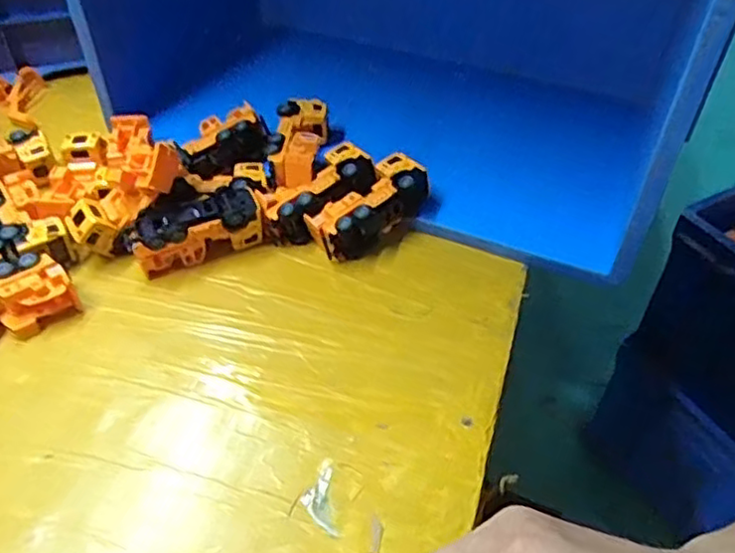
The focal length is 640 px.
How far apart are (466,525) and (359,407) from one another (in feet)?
0.33

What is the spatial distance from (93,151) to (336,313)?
276 mm

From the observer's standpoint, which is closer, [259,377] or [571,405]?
[259,377]

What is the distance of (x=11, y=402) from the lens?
431 millimetres

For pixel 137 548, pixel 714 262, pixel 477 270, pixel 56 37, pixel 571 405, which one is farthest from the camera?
pixel 571 405

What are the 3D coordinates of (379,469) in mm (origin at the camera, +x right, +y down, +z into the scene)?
(8, 119, 398)

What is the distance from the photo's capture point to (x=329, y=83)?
35.94 inches

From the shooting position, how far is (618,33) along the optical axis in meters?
0.65

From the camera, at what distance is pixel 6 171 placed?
0.57 m

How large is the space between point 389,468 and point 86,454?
191 mm

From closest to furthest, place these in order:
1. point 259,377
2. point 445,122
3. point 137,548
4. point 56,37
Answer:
point 137,548 < point 259,377 < point 56,37 < point 445,122

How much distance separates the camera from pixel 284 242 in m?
0.54

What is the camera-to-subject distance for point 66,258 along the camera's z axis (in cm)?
50.7

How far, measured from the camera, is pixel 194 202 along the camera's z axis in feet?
1.72

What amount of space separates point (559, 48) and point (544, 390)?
75.4cm

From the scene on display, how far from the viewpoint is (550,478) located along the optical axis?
120.9 centimetres

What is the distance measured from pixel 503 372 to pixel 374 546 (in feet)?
0.50

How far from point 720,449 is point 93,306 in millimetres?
855

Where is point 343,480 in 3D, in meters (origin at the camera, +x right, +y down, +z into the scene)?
(-0.015, 0.125, 0.393)

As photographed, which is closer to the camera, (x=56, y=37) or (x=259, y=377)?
(x=259, y=377)

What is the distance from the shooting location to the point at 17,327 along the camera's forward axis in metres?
0.47

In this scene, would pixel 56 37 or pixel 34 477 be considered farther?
pixel 56 37

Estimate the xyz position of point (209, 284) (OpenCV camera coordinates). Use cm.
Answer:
(-12.5, 0.7, 50.9)
